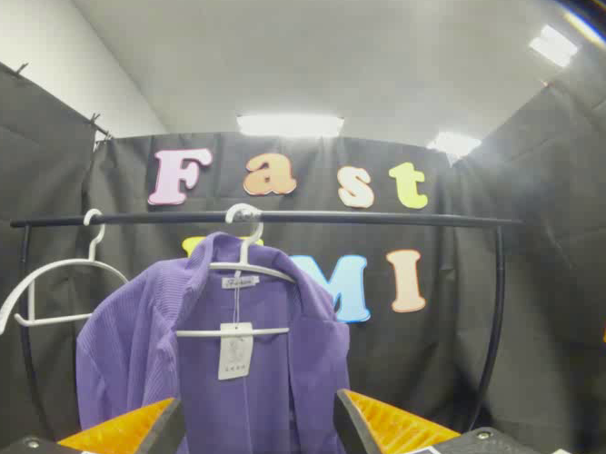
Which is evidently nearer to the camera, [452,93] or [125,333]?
[125,333]

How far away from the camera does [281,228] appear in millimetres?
1289

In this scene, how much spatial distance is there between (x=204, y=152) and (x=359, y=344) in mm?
1282

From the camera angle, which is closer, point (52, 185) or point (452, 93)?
point (52, 185)

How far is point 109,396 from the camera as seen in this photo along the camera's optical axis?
8.95 inches

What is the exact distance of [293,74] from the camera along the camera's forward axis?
9.005ft

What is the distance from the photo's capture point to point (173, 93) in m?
2.825

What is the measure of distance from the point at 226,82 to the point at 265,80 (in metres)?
0.432

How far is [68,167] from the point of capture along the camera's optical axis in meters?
1.084

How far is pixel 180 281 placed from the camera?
0.276 metres

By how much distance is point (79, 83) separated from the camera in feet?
4.693

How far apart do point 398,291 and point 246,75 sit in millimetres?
2824

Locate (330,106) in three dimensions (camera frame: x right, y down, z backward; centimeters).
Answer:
(39.2, -170.2, -333.6)

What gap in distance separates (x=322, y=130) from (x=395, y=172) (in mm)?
2373

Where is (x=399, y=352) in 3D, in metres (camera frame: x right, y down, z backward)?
(0.453, 0.614, -1.130)

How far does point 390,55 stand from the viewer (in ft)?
7.617

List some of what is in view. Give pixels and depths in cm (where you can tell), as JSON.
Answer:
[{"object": "empty white hanger", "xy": [50, 293]}, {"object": "purple corduroy jacket", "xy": [232, 393], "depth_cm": 33.4}, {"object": "black rail", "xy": [377, 218], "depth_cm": 42.4}]

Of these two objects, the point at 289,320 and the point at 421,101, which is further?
the point at 421,101
